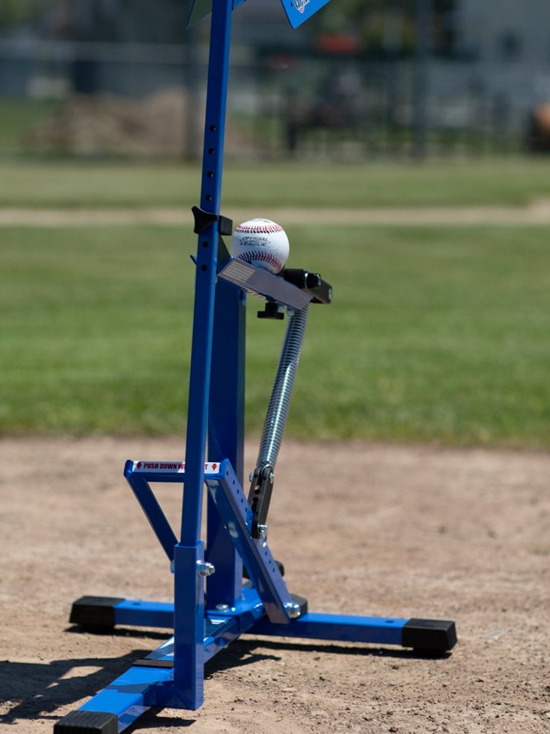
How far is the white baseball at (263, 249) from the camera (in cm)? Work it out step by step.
Edge pixels: (232, 233), (289, 254)
Physical size ≈ 16.3 cm
Size in pixels = √((289 - 232)² + (254 - 233)²) = 61 px
Focal length ≈ 1460 px
Depth = focal length · physical size / size in pixels = 1460 · 16.3 / 61 = 390.1 cm
